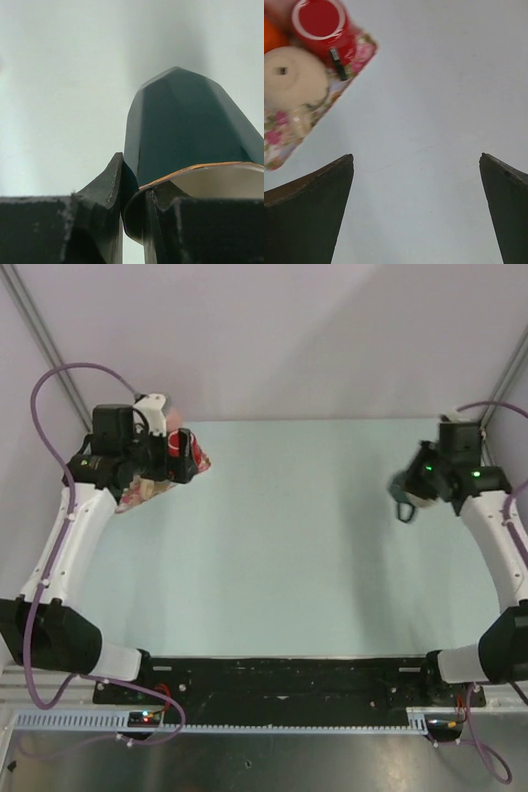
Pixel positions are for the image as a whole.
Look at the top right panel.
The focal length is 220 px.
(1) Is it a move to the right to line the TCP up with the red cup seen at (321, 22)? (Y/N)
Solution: N
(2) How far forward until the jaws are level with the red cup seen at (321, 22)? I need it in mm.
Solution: Roughly 237 millimeters
